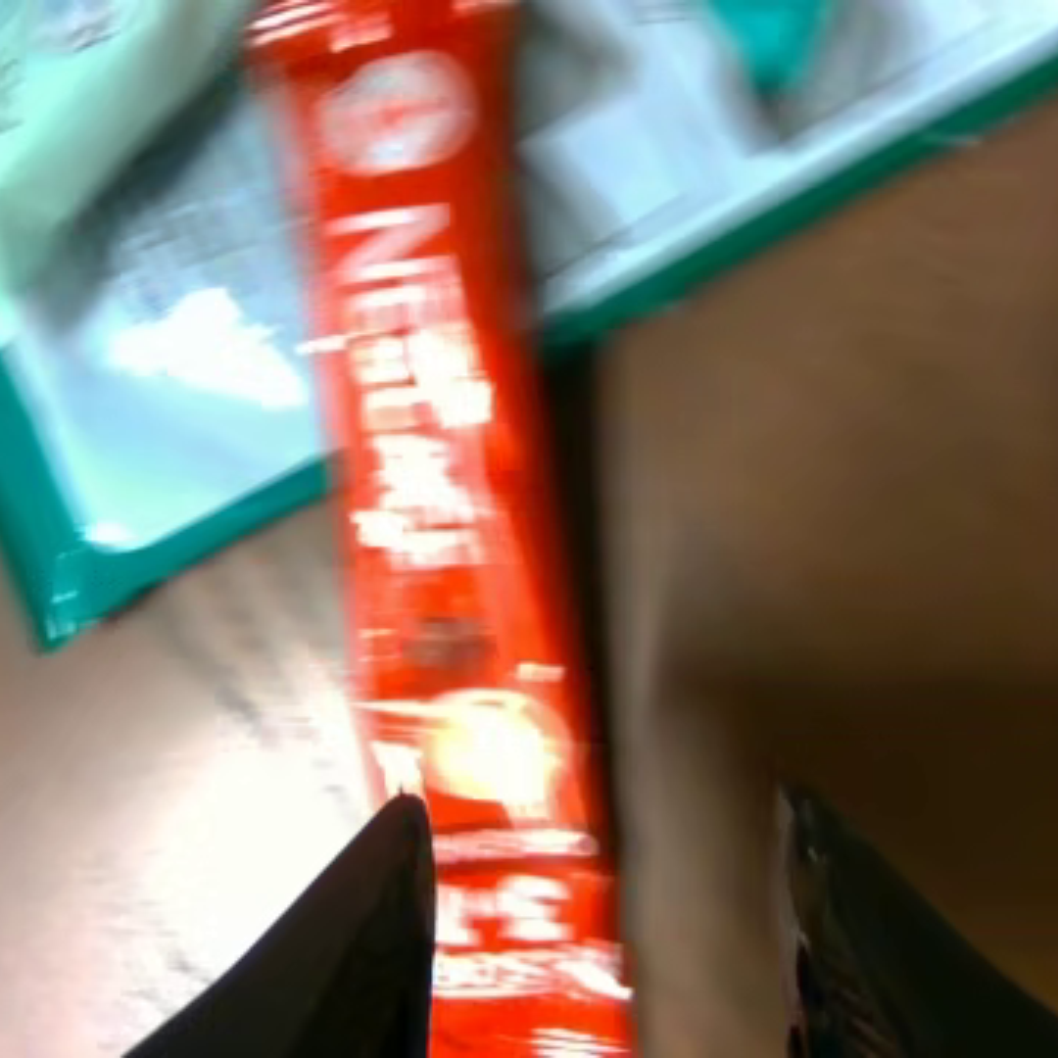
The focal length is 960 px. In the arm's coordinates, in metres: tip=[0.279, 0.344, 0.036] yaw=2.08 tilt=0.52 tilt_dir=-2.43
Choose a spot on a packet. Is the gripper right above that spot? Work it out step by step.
Packet: at (386, 72)
Where the gripper would land: (615, 792)
Gap right in the picture: about -0.027 m
Gap up in the picture: about 0.094 m
Picture right, in the arm's axes = (cos(yaw), sin(yaw)) = (cos(2.08), sin(2.08)) = (-0.487, 0.873)
Picture up, in the arm's axes = (-sin(yaw), cos(yaw)) = (-0.873, -0.487)
Move = gap right * picture right + gap up * picture up = -0.027 * (-0.487, 0.873) + 0.094 * (-0.873, -0.487) = (-0.069, -0.069) m
New position = tip + move = (0.279, 0.344) + (-0.069, -0.069) = (0.210, 0.275) m
Distance to move = sqrt((-0.069)^2 + (-0.069)^2) = 0.098 m
Lined up (within 0.02 m)? 0.098 >= 0.02, so no
